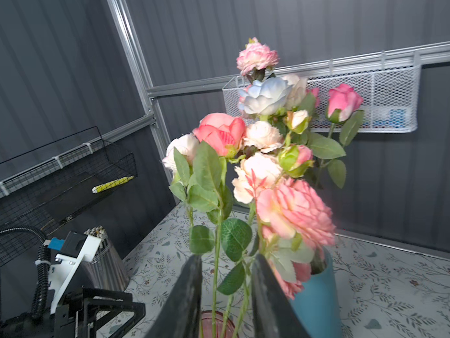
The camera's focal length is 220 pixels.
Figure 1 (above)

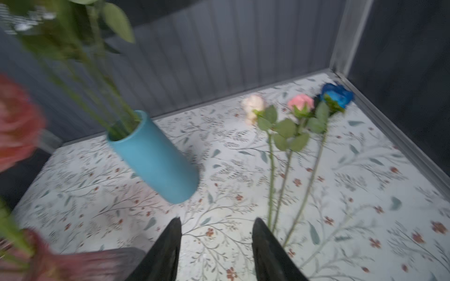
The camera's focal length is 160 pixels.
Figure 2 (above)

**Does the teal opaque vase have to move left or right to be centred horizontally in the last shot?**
right

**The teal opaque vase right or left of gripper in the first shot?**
right

